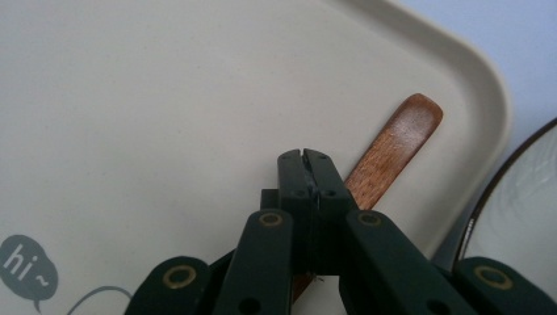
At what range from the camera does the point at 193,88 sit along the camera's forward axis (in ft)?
0.428

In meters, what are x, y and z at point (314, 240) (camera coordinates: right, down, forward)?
(0.010, 0.022, 0.074)

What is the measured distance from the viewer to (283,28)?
0.135 m

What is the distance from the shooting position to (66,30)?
0.145 metres

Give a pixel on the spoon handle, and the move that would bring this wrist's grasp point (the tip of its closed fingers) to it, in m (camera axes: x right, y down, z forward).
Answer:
[394, 148], offset (0.036, -0.010, -0.002)

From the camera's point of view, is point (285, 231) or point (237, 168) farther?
point (237, 168)

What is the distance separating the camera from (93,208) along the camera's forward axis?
4.71 inches

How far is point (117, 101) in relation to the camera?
13.2 cm

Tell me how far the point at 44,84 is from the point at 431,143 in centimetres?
18.0

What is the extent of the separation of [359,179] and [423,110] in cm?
3.8

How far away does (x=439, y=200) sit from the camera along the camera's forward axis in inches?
4.25

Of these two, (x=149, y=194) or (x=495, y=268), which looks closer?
(x=495, y=268)

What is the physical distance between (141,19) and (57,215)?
100 millimetres

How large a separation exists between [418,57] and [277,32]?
0.064 metres

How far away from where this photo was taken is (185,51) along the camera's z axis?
13.6 cm

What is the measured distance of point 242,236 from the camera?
62 millimetres

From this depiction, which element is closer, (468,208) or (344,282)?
(344,282)

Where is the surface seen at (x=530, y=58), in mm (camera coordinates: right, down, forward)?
(112, -44, 126)
